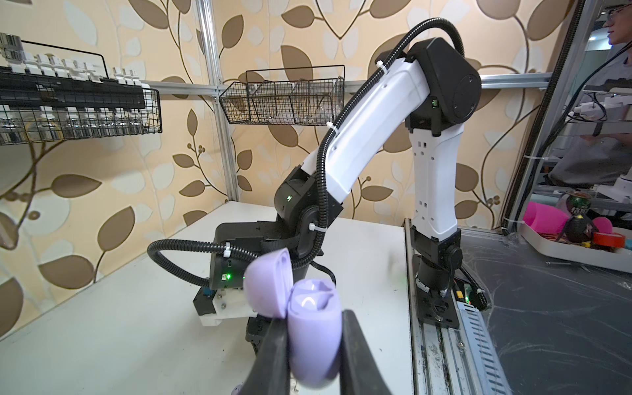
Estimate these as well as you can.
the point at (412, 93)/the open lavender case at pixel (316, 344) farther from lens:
point at (412, 93)
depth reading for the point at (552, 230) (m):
0.621
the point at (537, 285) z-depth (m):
0.491
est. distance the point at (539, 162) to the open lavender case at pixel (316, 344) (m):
0.791
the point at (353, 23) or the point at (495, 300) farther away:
point at (353, 23)
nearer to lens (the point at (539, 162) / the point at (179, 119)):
point at (539, 162)
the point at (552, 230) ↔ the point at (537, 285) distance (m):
0.238
